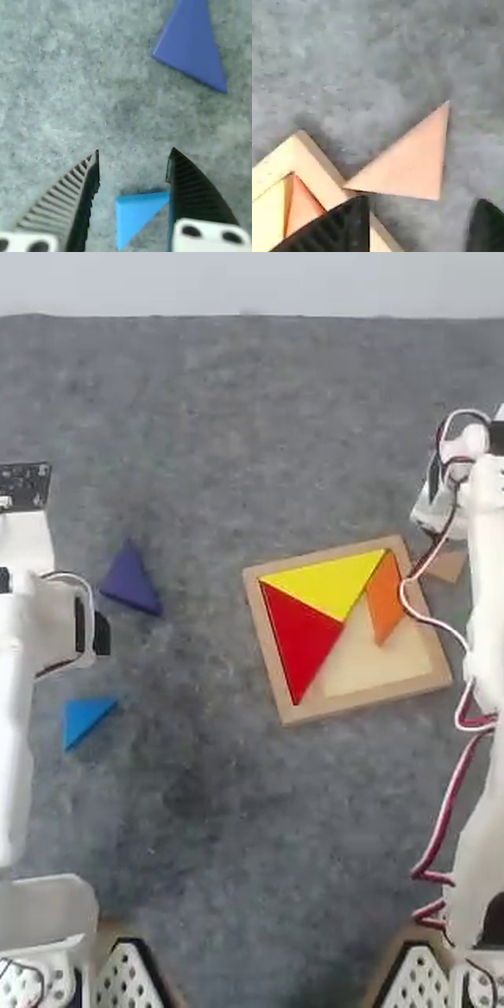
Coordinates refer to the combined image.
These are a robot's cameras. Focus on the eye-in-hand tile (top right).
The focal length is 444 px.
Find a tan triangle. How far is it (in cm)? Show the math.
Location: (405, 165)
Edges: (395, 143), (439, 196)
Size in pixels = sqrt((439 - 395)^2 + (196 - 143)^2) = 69 px
Real size: about 2.5 cm
Distance = focal length * real size / size in pixels = 444 * 2.5 / 69 = 16.1 cm
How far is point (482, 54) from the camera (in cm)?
15.1
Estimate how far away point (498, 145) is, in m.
0.157
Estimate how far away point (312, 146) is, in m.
0.161
